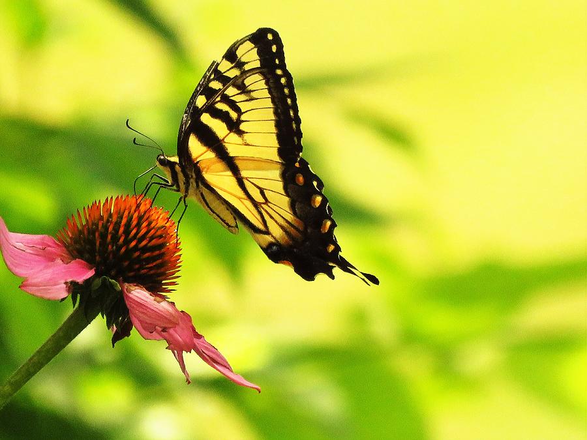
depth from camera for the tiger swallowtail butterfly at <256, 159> 36.4 cm
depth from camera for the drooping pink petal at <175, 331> 28.4 cm
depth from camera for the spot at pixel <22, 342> 37.1 cm
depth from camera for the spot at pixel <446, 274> 53.5 cm
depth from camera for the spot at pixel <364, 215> 43.4 cm
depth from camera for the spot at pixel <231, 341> 48.8 cm
